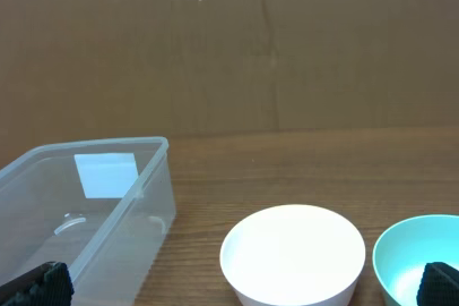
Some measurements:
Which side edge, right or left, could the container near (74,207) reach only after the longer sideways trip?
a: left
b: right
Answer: b
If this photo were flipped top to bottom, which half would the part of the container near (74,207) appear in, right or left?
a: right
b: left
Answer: b
